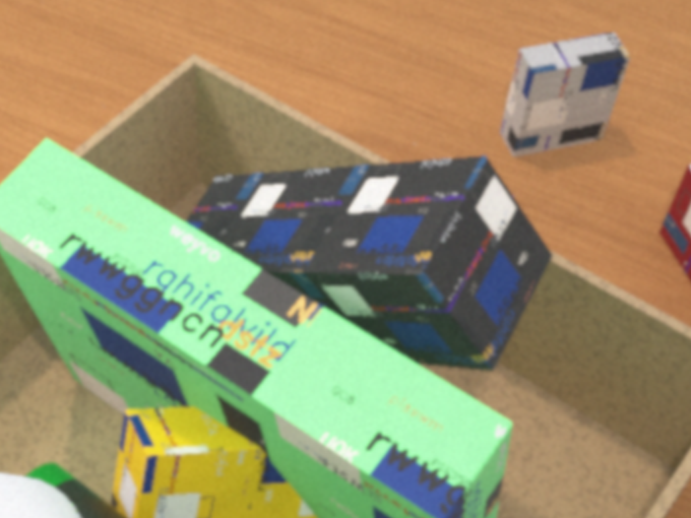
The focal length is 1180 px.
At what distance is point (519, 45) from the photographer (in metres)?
0.991

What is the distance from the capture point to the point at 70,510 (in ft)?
1.532

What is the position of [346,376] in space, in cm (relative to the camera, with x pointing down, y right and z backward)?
(5.2, 0.0, -52.1)

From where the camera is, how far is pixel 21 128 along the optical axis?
89.7cm

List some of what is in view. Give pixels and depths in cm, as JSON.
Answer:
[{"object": "box", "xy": [391, 250], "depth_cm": 54.2}]

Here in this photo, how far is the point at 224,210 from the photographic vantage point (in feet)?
2.154

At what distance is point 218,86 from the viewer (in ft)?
2.556

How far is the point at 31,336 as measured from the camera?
773 millimetres

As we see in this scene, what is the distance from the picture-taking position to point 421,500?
19.32 inches

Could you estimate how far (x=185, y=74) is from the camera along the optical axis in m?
0.776
